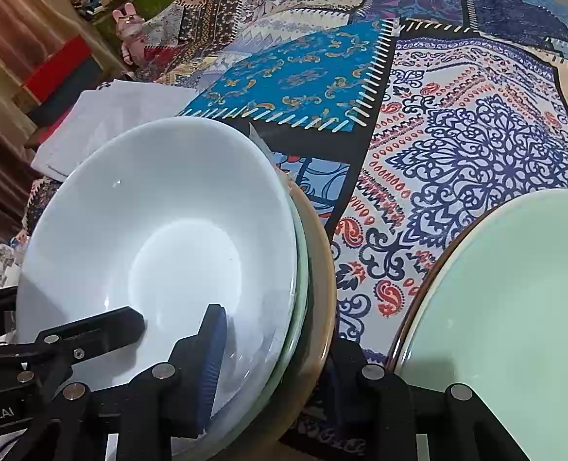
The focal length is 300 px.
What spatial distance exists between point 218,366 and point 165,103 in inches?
21.49

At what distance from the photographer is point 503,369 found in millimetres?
87

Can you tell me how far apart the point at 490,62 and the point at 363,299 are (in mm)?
230

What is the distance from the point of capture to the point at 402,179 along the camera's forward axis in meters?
0.156

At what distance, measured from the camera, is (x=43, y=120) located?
68.2 centimetres

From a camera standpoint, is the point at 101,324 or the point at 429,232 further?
the point at 429,232

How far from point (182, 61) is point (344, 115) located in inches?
27.10

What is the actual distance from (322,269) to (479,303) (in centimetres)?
6.5

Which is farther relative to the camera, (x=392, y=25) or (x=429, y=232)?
(x=392, y=25)

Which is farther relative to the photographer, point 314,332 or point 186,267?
point 186,267

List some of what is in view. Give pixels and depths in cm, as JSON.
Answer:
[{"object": "white bowl", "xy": [137, 222], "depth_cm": 15.3}, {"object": "patchwork cloth", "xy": [467, 125], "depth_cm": 15.7}, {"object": "folded white cloth", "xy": [103, 125], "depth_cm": 55.0}, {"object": "tan-rimmed plate", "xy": [319, 290], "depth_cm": 9.3}]

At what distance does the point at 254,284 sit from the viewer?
0.399 feet

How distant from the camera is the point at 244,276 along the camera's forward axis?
129 millimetres

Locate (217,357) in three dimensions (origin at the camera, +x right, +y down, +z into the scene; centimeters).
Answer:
(-2.1, 4.1, 8.9)

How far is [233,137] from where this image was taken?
4.34 inches

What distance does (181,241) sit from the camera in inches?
5.86

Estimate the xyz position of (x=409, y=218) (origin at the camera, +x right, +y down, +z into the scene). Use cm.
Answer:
(6.3, -0.7, 14.2)

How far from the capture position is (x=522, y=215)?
100 mm
